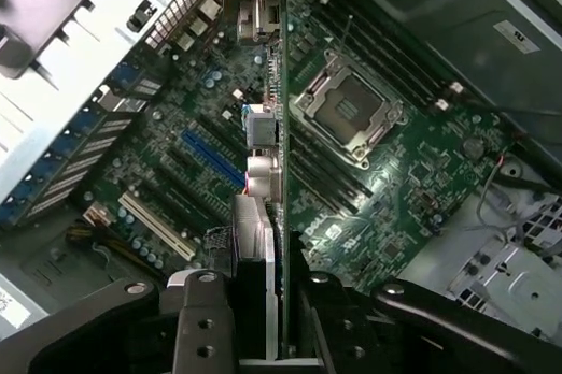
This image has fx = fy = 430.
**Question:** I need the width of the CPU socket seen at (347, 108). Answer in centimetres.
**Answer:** 8.2 centimetres

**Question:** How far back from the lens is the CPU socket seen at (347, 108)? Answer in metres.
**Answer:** 0.392 metres

